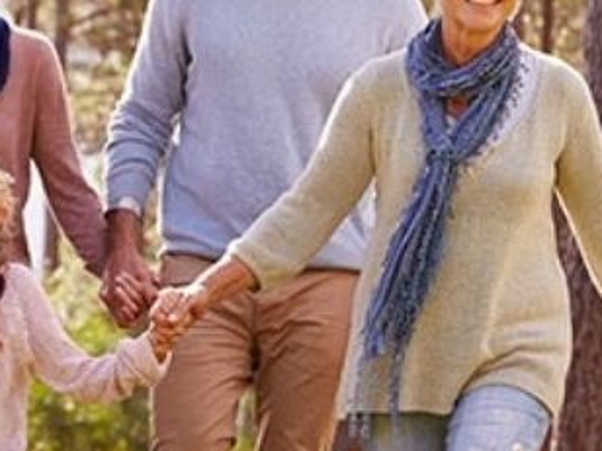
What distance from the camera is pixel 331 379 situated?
6.64 meters

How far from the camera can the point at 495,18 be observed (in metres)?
5.72

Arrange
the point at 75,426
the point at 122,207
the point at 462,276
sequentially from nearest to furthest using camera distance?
1. the point at 462,276
2. the point at 122,207
3. the point at 75,426

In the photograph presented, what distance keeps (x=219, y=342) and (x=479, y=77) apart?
4.13 feet

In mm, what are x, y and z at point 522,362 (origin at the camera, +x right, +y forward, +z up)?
(481, 5655, -297)

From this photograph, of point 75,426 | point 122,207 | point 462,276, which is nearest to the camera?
point 462,276

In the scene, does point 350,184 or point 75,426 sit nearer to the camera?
point 350,184

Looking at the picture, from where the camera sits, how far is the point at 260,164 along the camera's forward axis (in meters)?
6.64

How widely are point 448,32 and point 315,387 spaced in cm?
122

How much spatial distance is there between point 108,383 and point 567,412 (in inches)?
210

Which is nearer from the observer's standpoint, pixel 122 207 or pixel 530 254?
pixel 530 254

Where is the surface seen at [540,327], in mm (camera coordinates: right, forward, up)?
(522, 5683, -222)

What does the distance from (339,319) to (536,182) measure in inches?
40.8

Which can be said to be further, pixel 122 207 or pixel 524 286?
pixel 122 207

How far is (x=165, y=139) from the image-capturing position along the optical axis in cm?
693

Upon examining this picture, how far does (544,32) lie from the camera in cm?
2587

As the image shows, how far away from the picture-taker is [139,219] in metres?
6.85

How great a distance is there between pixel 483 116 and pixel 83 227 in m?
1.46

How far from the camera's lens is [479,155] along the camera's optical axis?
569cm

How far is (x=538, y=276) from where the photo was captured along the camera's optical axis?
225 inches

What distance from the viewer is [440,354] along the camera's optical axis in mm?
5694

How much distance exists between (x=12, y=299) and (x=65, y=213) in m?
0.78

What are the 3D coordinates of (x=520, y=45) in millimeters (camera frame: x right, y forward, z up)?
(492, 5833, 403)
